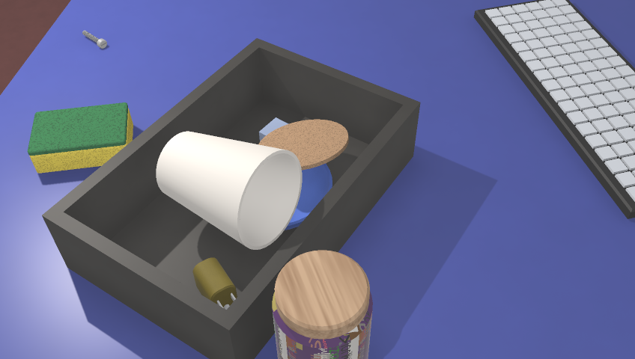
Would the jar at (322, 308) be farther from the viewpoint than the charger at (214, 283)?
no
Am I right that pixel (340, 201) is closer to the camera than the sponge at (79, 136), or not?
yes
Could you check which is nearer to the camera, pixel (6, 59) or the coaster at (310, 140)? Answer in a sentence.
The coaster at (310, 140) is closest.
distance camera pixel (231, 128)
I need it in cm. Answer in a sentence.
It's about 73.3 cm away.
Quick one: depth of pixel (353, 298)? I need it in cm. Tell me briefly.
About 44.3 cm.
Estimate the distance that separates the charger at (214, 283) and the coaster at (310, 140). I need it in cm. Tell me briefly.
Roughly 17.9 cm.
